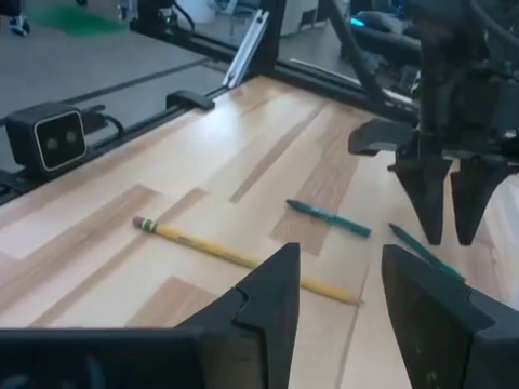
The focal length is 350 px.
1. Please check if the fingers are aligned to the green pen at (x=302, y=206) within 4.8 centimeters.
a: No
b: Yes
a
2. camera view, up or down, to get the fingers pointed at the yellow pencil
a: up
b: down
b
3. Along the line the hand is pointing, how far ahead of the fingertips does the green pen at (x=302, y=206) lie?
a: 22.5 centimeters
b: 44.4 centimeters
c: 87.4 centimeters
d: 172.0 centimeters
a
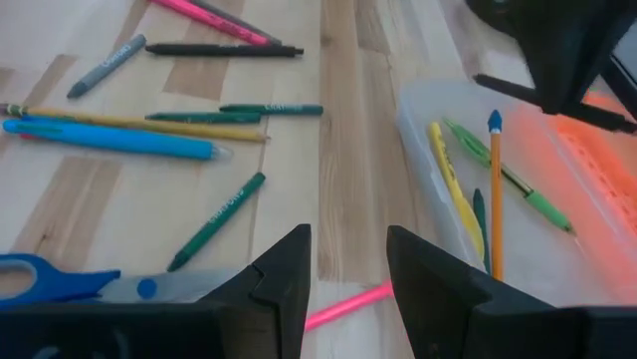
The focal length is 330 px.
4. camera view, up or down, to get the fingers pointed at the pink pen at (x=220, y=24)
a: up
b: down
a
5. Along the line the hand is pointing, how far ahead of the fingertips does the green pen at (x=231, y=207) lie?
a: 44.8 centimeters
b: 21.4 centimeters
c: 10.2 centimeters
c
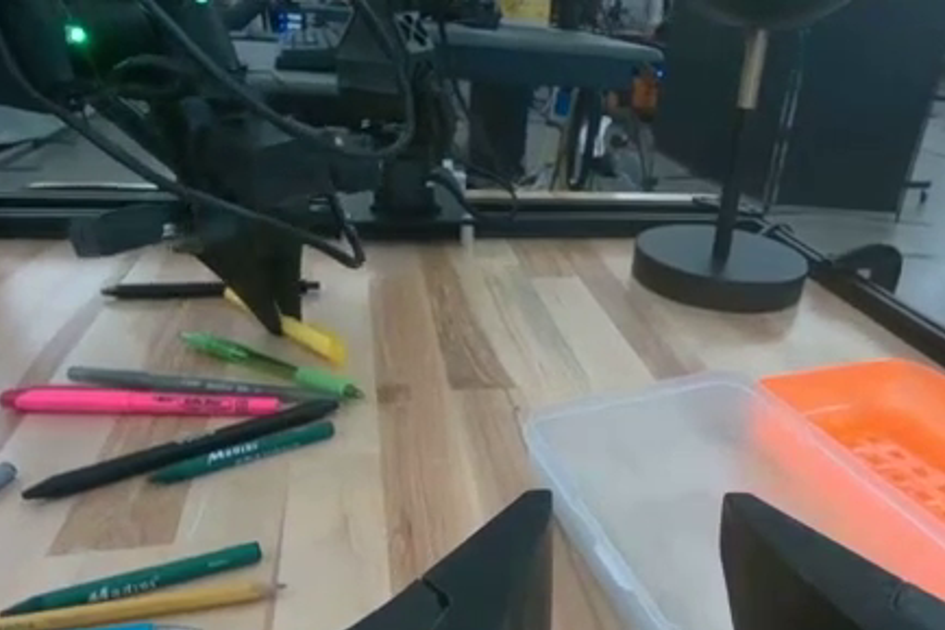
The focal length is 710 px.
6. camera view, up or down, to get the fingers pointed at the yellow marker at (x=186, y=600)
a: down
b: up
a
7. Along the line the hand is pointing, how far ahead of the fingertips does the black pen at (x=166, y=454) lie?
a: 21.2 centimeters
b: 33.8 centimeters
a
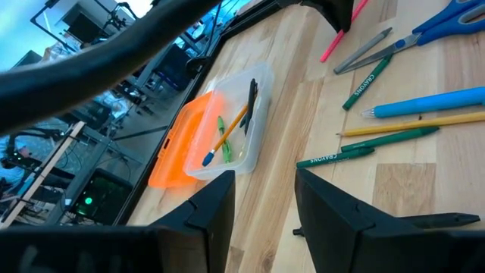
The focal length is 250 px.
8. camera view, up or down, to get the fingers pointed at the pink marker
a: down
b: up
b
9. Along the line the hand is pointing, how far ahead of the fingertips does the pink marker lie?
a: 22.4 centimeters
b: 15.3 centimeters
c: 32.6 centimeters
c
